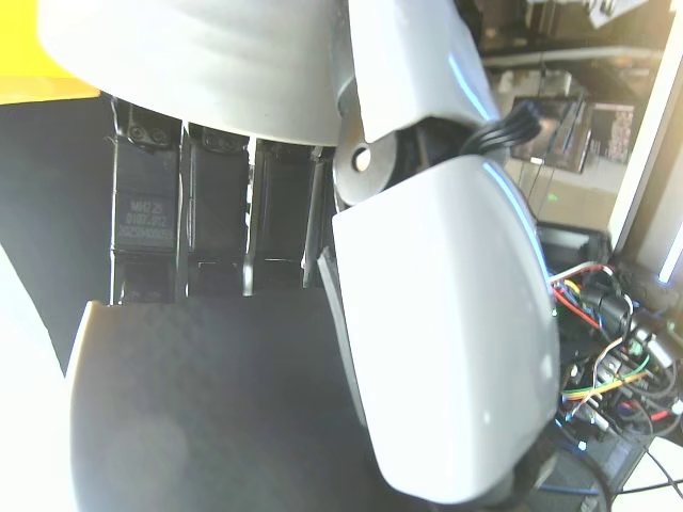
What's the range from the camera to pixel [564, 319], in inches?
approx. 14.4 in
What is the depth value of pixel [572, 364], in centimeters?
approx. 36.2 cm
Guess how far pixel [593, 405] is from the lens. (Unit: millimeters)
approx. 382 mm
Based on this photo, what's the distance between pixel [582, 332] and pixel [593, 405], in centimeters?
approx. 9.6 cm
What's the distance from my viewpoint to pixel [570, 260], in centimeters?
approx. 55.2 cm
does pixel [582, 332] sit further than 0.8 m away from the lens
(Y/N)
N
